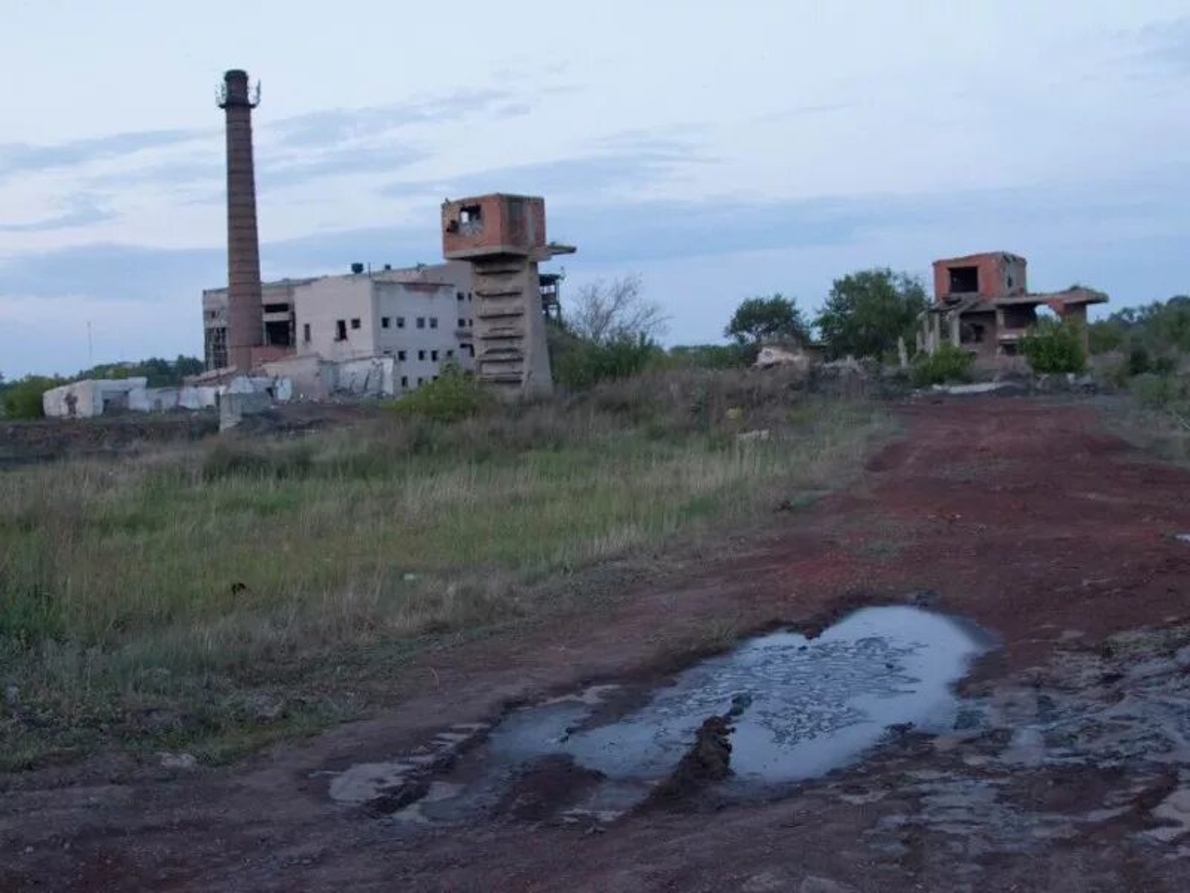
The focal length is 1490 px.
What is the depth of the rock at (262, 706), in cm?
1026.2
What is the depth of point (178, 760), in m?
8.895
